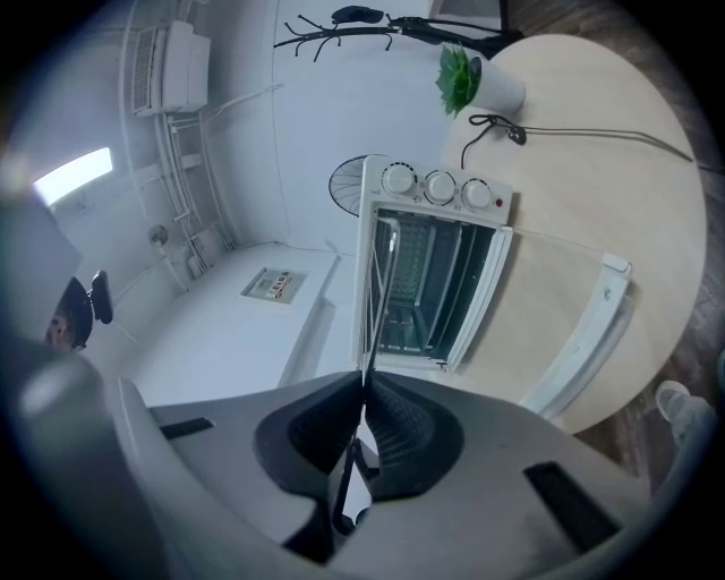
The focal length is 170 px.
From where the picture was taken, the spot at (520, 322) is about 20.7 cm away.
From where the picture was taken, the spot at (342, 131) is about 123.4 cm away.
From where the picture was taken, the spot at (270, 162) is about 145.7 cm away.
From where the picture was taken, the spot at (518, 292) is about 22.2 cm away.
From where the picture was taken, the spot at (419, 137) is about 118.5 cm away.
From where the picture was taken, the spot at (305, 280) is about 163.3 cm away.
